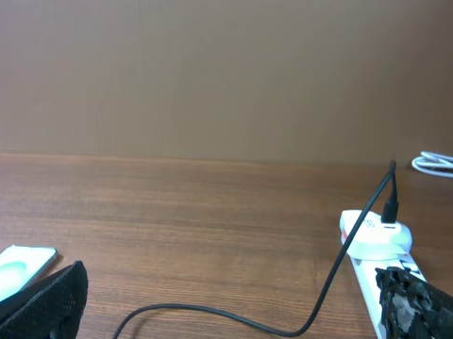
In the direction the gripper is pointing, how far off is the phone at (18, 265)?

0.197 m

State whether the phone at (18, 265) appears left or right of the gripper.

left

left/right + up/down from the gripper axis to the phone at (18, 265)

left: 0.250 m, then down: 0.174 m

